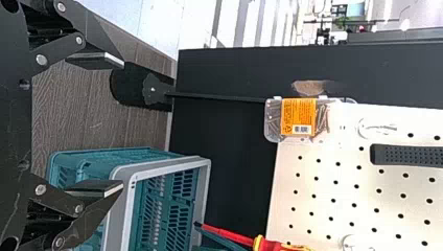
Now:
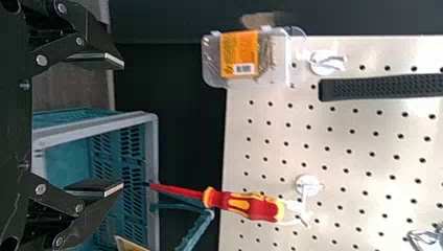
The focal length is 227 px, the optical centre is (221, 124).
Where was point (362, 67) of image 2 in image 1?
[410, 135]
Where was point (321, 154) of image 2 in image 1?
[370, 215]
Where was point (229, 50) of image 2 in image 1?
[289, 113]
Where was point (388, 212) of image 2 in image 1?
out of view
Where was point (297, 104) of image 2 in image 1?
[345, 163]
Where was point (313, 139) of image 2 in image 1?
[362, 199]
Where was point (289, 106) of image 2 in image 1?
[337, 164]
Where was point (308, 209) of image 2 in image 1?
out of view
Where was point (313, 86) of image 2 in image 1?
[362, 148]
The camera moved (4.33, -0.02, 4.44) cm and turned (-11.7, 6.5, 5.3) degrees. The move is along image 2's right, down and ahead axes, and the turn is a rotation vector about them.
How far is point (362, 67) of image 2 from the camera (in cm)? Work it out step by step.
Match in image 1: (410, 135)
Lens distortion: small
Without the rotation = (410, 135) rotated by (11.7, -6.5, -5.3) degrees = (371, 74)
Parallax in x = 371 − 362 = 9 px, too small to triangulate
Estimated depth ≈ 30.3 cm
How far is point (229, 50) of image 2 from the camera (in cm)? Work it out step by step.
Match in image 1: (289, 113)
Lens distortion: small
Without the rotation = (289, 113) rotated by (11.7, -6.5, -5.3) degrees = (260, 61)
Parallax in x = 260 − 229 = 31 px
Pixels from centre = 260 − 221 = 39 px
Depth = (focal length × move right − pixels from centre × move ahead) / parallax = (227 × 4.33 − 39 × 4.44) / 31 = (982.91 − 173.16) / 31 = 809.75 / 31 = 26.1 cm
